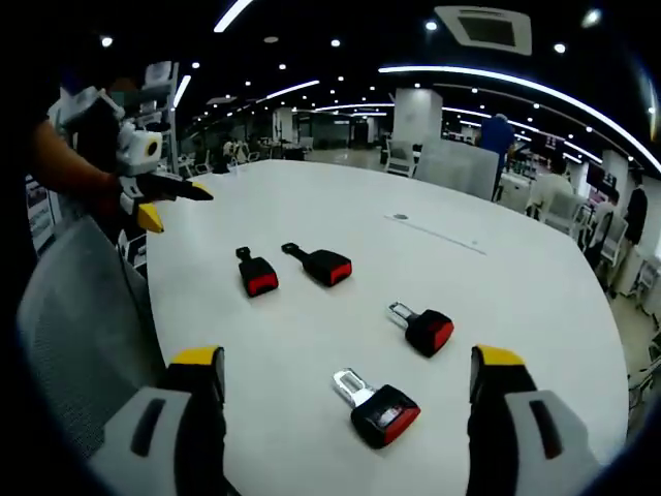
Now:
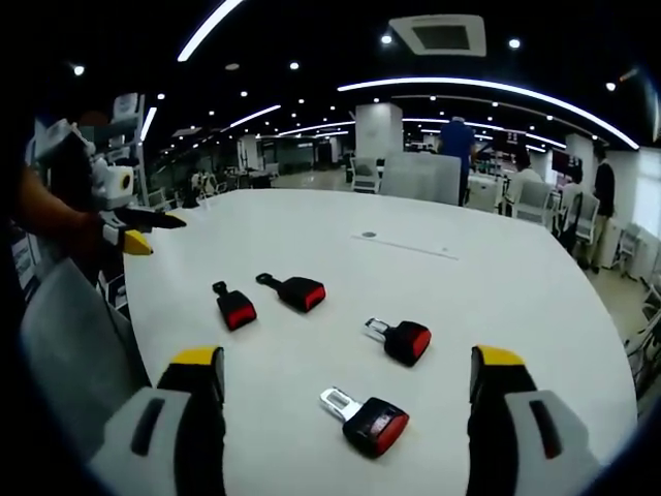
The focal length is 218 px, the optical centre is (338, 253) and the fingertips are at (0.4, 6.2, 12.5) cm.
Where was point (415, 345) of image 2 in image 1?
[437, 336]
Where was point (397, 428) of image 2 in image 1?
[406, 420]
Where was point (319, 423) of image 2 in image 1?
[329, 405]
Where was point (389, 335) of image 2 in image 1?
[412, 322]
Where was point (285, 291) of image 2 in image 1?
[310, 264]
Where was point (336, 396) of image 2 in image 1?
[349, 378]
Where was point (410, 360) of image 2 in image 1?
[429, 350]
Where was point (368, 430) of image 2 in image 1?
[377, 419]
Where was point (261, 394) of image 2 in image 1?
[273, 367]
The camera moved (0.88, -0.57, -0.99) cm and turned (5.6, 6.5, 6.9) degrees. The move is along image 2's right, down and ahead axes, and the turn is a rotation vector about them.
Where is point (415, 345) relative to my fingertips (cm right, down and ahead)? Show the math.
Match in image 1: (437, 336)
Lens distortion: too large to triangulate
Depth by eye: about 22.1 cm
Right of the camera: about 8.8 cm
Down from the camera: about 10.5 cm
From the fingertips = (right, down, depth) - fingertips = (8.8, 10.5, 22.1) - (0.4, 6.2, 12.5) = (8.4, 4.3, 9.6) cm
Between the fingers? no
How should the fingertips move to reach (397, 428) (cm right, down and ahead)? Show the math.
Match in image 1: (406, 420)
Lens distortion: too large to triangulate
Depth by eye: about 13.7 cm
Right of the camera: about 5.1 cm
Down from the camera: about 15.0 cm
From the fingertips = (right, down, depth) - fingertips = (5.1, 15.0, 13.7) - (0.4, 6.2, 12.5) = (4.7, 8.8, 1.2) cm
Between the fingers? no
